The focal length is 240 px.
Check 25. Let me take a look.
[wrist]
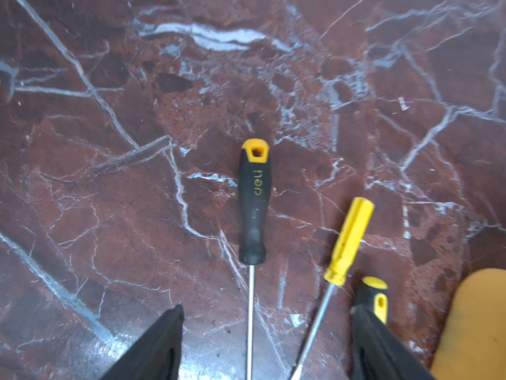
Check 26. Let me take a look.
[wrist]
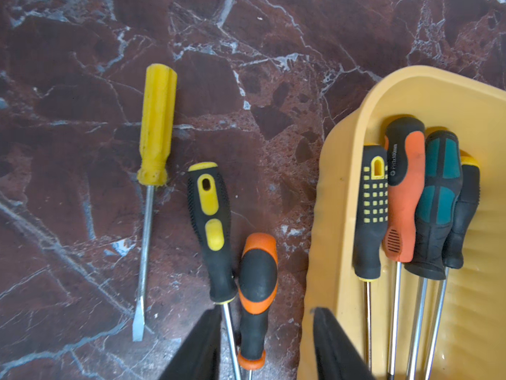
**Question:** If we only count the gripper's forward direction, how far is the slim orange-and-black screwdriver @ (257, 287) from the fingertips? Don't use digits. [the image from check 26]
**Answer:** five centimetres

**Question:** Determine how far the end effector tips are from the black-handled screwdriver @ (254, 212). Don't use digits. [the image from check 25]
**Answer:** nine centimetres

